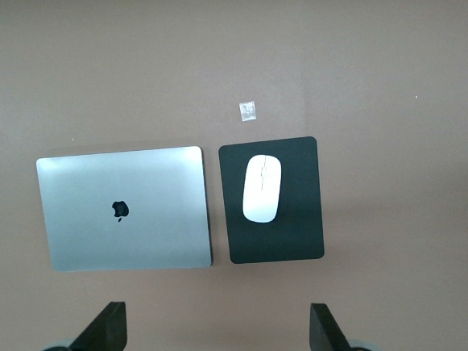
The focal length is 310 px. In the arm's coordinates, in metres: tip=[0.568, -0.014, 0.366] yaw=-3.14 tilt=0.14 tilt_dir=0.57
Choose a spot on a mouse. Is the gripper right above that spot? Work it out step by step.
Mouse: pixel (262, 189)
Going straight down, the gripper lands at: (257, 195)
Gap right in the picture ≈ 0.008 m
Gap up in the picture ≈ 0.010 m
Picture right, in the arm's axes = (cos(yaw), sin(yaw)) = (cos(-3.14), sin(-3.14)) = (-1.000, -0.002)
Picture up, in the arm's axes = (-sin(yaw), cos(yaw)) = (0.002, -1.000)
Move = gap right × picture right + gap up × picture up = 0.008 × (-1.000, -0.002) + 0.010 × (0.002, -1.000) = (-0.008, -0.010) m
Goal = tip + move = (0.568, -0.014) + (-0.008, -0.010) = (0.560, -0.024) m
Distance to move = √((-0.008)² + (-0.010)²) = 0.013 m
Lined up (within 0.02 m)? 0.013 < 0.02, so yes
